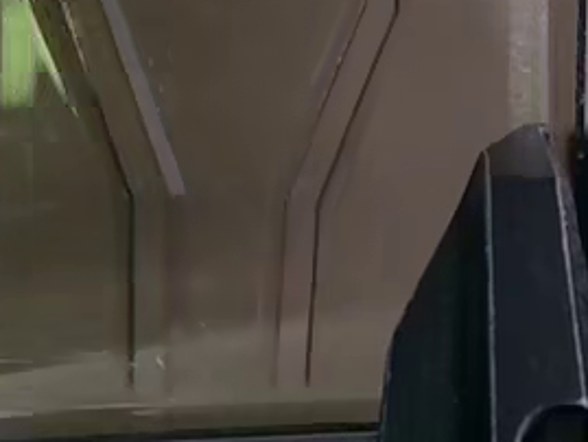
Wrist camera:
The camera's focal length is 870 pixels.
Q: Guess how far the spot at pixel (x=243, y=311) is from the lens. Use cm. Leave out the unit.
A: 10.6
Q: I'd like the distance from the camera to the point seen at (x=191, y=20). Use cm. Leave out the unit.
A: 10.2
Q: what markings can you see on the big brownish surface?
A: it has bent, angled lines running down it, some dark and some lighter.
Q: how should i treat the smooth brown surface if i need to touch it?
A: go in slowly and press lightly so you don't scratch or knock it.
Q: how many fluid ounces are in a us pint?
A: 16 fluid ounces
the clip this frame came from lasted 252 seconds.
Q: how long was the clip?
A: 252 seconds
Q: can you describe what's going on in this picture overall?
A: it's a blurry close-up of a brownish surface with bent lines running down it. a dark, angular piece that's probably part of the gripper sticks up on the right, and there's a bright green patch in the top left corner.
